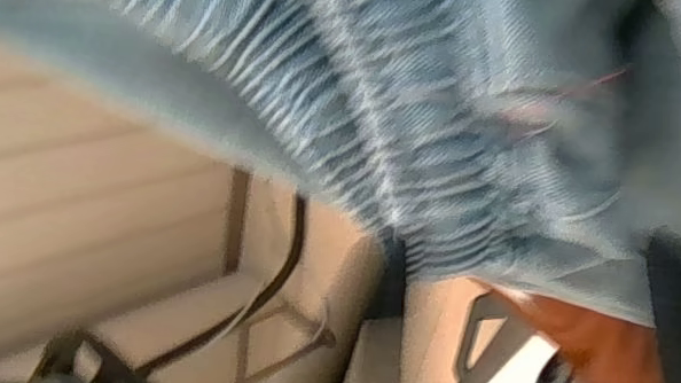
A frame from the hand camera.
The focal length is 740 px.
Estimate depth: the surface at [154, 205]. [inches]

Its depth is about 62.9 in.

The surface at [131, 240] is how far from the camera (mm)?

I'd estimate 1599 mm.

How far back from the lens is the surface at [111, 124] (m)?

Approximately 1.454 m.

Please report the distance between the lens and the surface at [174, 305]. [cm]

About 172.7 cm from the camera.

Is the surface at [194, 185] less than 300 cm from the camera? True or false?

True

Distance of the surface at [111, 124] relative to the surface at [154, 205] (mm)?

Looks like 212 mm.

